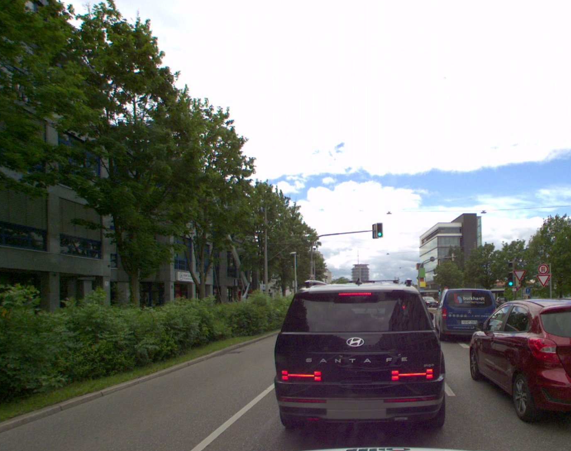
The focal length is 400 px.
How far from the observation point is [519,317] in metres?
5.09

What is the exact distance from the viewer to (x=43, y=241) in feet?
72.0

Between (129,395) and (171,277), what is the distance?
2604cm

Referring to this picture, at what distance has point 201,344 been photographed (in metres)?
13.8

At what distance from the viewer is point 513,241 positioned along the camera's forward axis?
52.7 meters

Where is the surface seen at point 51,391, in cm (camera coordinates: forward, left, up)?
(682, 352, -260)

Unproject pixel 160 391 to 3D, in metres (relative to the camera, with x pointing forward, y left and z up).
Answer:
(7.55, 2.20, -3.00)

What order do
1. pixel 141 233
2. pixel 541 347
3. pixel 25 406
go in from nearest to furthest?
pixel 541 347, pixel 25 406, pixel 141 233

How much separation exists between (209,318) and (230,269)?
103ft

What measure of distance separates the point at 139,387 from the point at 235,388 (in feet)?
7.06

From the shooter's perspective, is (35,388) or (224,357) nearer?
(35,388)

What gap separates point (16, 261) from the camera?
20202 millimetres

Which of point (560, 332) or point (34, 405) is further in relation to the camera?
point (34, 405)

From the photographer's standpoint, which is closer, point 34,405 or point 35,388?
point 34,405

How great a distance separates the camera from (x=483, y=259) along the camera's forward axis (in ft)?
192

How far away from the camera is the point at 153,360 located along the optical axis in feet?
35.0

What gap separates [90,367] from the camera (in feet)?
27.3

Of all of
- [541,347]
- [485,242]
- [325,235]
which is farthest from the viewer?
[485,242]

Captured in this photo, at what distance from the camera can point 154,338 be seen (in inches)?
401

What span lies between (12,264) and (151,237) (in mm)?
5485

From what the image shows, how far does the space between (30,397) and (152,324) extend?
11.4 feet

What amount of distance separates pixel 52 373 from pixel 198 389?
92.8 inches

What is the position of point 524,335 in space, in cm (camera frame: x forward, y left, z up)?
(446, -303, -134)
